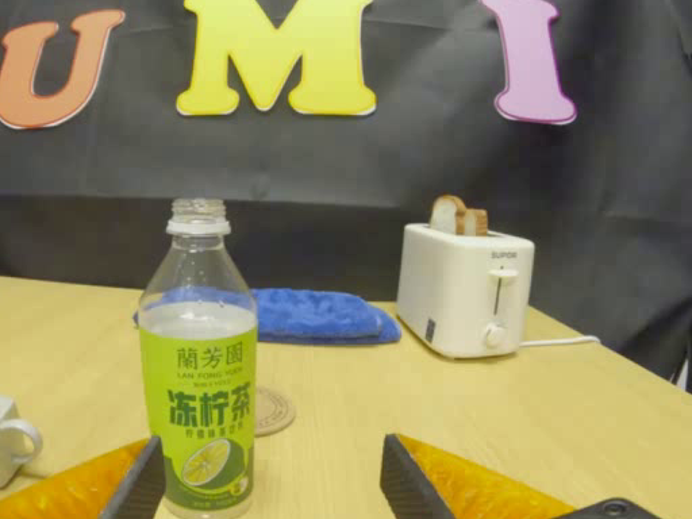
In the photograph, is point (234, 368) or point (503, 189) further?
point (503, 189)

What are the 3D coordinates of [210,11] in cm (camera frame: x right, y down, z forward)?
(-24.0, -54.6, 67.5)

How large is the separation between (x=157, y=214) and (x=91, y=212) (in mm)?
147

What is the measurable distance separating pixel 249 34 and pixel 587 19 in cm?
68.8

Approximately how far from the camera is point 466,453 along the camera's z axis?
1.035 ft

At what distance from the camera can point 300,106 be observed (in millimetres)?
708

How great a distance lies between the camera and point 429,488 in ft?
0.35

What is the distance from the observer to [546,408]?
1.275 ft

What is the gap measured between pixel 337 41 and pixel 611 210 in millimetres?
614

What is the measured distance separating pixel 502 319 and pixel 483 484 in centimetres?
42.4

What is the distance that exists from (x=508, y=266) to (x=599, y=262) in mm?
365

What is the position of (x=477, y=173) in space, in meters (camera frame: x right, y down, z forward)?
(0.232, -0.165, 0.712)

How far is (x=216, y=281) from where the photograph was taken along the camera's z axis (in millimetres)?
199

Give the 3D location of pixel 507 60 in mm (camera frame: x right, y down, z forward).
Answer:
(312, -405, 676)

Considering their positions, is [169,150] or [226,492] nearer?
[226,492]

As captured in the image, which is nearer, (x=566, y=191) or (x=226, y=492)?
(x=226, y=492)

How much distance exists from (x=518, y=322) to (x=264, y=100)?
0.57 meters

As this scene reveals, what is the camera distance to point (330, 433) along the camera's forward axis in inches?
13.48

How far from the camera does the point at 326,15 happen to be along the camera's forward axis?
687 mm

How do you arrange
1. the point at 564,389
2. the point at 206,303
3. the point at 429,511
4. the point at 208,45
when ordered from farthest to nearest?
1. the point at 208,45
2. the point at 564,389
3. the point at 206,303
4. the point at 429,511

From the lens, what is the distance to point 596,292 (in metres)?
0.72

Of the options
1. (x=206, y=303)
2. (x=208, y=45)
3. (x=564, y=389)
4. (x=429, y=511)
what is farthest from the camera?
(x=208, y=45)

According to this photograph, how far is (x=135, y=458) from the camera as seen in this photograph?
11.3cm
